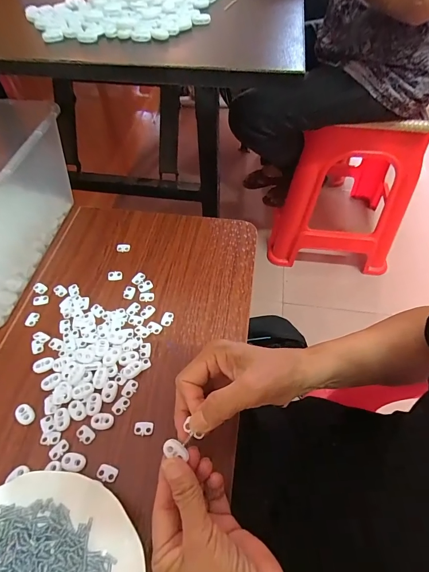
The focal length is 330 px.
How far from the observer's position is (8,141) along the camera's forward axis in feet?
1.773

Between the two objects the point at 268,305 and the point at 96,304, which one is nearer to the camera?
the point at 96,304

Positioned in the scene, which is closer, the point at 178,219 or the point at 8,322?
the point at 8,322

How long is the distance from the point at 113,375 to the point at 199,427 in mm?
143

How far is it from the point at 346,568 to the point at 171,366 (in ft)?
0.816

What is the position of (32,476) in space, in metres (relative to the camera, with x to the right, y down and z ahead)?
(-0.161, 0.169, 0.291)

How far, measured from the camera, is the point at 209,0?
44.4cm

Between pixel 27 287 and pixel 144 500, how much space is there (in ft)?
0.981

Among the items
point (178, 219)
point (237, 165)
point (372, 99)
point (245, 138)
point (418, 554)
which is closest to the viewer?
point (418, 554)

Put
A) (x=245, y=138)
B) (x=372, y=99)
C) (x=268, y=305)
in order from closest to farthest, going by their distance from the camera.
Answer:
(x=372, y=99) → (x=245, y=138) → (x=268, y=305)

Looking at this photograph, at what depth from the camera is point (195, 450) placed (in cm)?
27.2

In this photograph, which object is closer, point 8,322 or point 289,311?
point 8,322

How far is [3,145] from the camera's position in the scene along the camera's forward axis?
549mm

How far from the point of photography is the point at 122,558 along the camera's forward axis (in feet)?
0.861

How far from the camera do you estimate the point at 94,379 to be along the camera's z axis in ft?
1.166

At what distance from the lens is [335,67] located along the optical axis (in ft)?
2.323

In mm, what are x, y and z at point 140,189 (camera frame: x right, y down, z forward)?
(-138, -179, 611)

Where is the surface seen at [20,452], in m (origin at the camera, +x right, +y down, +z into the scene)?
(-0.190, 0.163, 0.322)

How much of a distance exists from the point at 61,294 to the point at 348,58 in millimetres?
733

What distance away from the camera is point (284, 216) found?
1.054 m

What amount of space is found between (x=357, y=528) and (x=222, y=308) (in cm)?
26.3

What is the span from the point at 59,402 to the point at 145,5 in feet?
1.585

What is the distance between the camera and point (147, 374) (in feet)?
1.208
